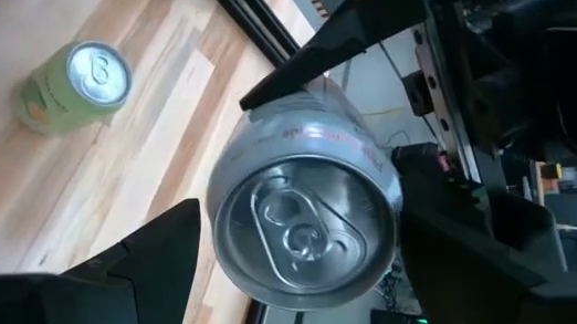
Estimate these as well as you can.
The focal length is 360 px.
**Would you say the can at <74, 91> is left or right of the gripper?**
left

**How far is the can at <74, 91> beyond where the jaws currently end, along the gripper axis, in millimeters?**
185

